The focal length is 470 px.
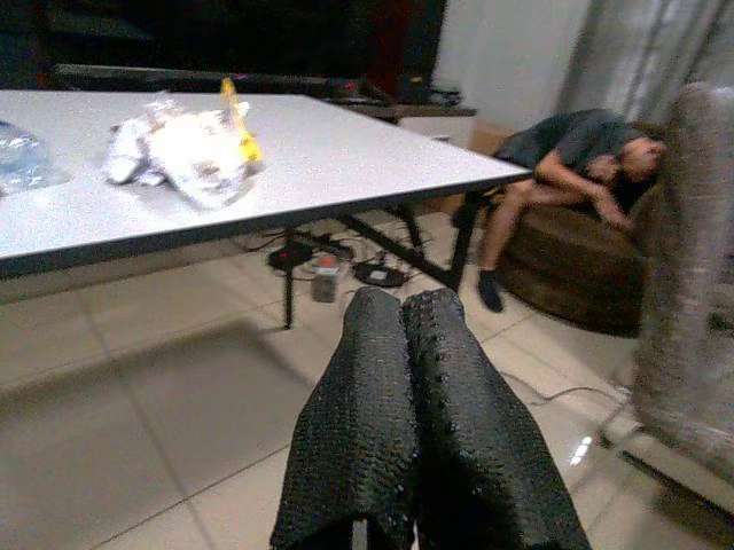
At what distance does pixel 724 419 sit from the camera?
2.474ft

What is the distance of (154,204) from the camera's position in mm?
463

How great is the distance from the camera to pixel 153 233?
0.408m

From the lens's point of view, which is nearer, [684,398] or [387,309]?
[387,309]

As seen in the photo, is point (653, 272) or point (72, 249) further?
point (653, 272)

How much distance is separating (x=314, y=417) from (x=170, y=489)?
1.035 meters

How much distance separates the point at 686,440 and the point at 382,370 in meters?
0.888

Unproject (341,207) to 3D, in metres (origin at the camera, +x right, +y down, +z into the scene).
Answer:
(-0.030, -0.069, 0.538)

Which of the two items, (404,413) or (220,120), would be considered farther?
(220,120)

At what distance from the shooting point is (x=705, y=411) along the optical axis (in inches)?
30.01

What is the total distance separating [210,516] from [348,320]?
0.981 meters

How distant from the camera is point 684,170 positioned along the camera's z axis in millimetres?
721

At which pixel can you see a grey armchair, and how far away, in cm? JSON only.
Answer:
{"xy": [688, 287], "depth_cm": 72.6}

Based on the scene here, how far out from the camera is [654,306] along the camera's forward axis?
77.9 centimetres

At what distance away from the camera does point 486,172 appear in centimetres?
76.2

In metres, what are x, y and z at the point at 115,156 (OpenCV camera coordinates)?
(-0.279, -0.123, 0.511)

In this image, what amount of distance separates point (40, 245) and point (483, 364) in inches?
15.93

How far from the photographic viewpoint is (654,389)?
2.529 feet
